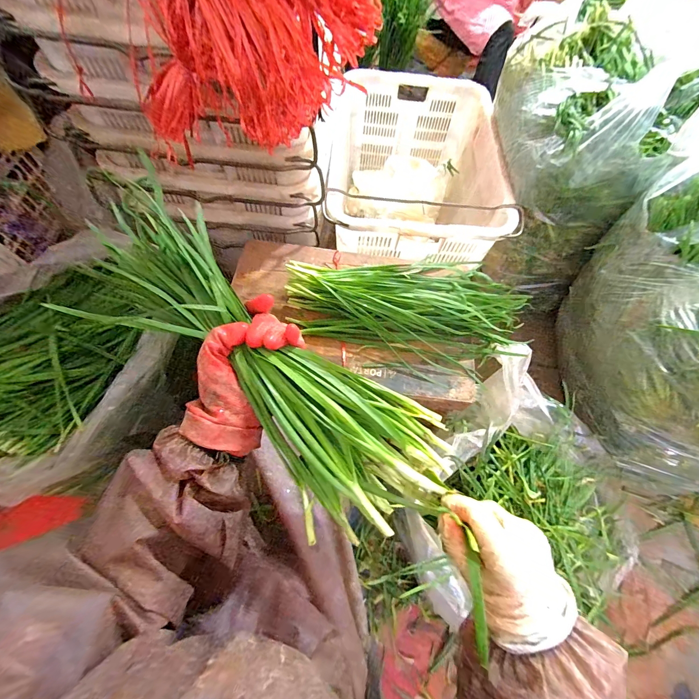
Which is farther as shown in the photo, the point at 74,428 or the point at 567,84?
the point at 567,84

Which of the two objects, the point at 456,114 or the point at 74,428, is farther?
the point at 456,114

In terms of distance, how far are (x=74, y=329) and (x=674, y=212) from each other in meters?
1.208

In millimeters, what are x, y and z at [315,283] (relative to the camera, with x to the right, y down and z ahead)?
(-61, -121, 593)

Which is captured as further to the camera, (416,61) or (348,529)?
(416,61)

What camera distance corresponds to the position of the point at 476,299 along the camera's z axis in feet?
2.042

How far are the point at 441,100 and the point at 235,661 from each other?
1463 millimetres

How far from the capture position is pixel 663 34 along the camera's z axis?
1.254 metres

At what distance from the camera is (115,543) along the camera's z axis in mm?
245

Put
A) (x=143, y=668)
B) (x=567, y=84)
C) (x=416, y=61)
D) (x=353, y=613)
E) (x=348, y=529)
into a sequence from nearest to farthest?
(x=143, y=668) < (x=348, y=529) < (x=353, y=613) < (x=567, y=84) < (x=416, y=61)

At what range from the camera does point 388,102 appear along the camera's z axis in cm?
113.0

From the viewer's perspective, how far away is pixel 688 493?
0.839 metres

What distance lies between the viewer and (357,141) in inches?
47.41

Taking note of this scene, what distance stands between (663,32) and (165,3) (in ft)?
6.153

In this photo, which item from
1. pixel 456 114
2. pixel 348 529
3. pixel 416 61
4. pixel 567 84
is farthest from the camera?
pixel 416 61

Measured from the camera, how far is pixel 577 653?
233mm

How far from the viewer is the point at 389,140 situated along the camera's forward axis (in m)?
1.236

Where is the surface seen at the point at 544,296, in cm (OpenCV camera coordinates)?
(63.1, -17.0, 102.4)

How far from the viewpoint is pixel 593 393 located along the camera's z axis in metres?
0.799

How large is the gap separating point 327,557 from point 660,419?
2.241 feet

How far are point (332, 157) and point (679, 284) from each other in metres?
1.041

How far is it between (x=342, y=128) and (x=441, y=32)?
86.4 centimetres

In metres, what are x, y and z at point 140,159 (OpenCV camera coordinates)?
(-0.446, -0.406, 0.693)
